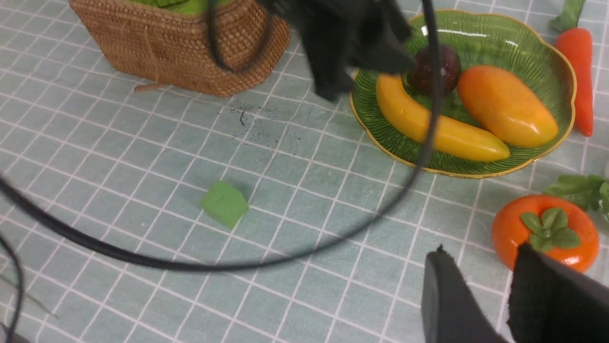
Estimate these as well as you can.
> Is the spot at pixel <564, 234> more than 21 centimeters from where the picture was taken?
Yes.
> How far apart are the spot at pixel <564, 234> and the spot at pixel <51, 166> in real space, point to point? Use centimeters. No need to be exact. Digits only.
61
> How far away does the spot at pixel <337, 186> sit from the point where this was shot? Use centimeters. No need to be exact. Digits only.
50
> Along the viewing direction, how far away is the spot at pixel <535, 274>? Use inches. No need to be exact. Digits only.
4
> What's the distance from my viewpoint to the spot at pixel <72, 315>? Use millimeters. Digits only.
469
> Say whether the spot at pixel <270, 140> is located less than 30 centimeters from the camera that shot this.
No.
